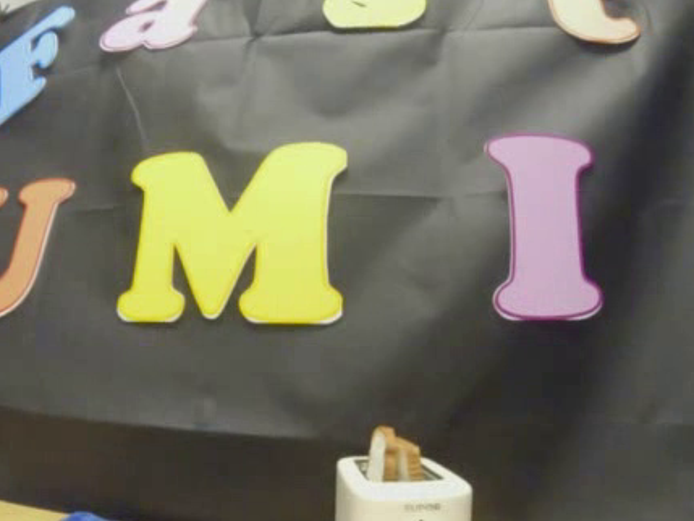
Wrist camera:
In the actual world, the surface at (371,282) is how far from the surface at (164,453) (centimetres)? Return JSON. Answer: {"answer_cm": 40.5}
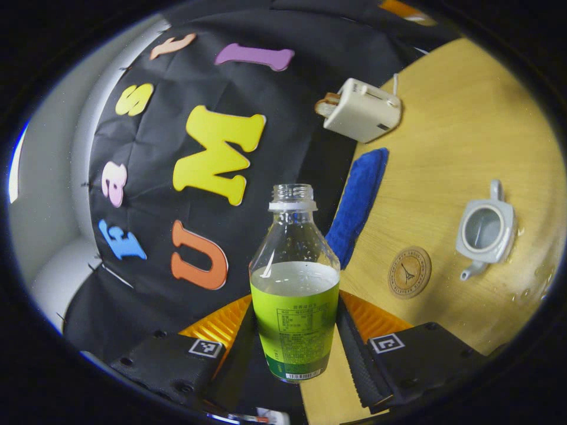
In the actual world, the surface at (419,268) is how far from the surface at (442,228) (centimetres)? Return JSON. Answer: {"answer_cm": 6.5}
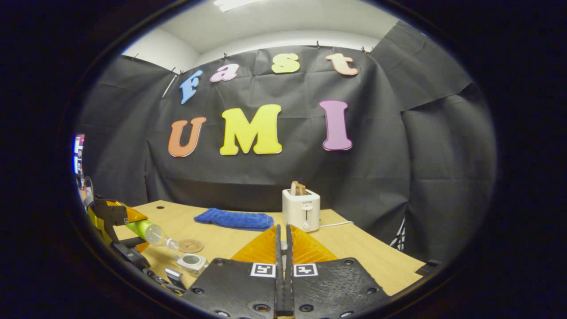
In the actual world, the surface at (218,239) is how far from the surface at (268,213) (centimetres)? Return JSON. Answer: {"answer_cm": 33.8}
